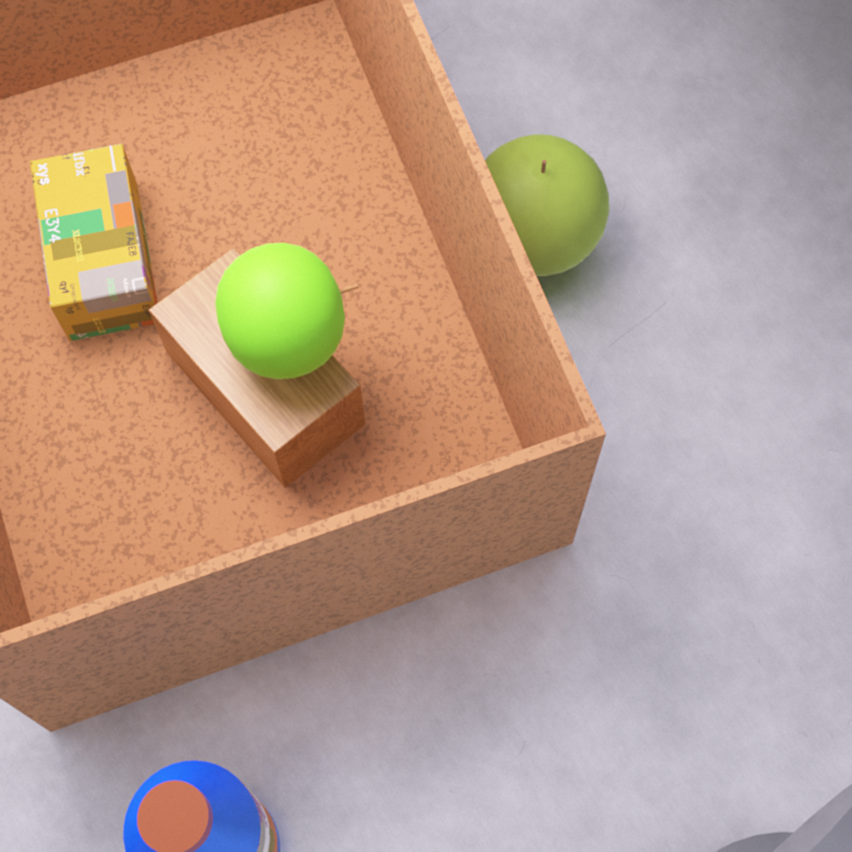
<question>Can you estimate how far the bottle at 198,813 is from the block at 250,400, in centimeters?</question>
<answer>24.1 cm</answer>
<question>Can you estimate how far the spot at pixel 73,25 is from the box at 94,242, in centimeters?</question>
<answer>15.0 cm</answer>
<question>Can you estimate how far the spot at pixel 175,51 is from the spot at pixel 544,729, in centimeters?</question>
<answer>48.4 cm</answer>
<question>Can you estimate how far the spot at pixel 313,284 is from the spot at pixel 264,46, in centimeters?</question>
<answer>26.7 cm</answer>
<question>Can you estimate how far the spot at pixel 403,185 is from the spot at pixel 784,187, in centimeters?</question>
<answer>23.4 cm</answer>
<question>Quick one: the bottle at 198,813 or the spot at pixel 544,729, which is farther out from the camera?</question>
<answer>the spot at pixel 544,729</answer>
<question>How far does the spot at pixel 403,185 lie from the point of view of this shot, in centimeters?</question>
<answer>88.3 cm</answer>
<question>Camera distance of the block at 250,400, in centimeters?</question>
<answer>76.9 cm</answer>
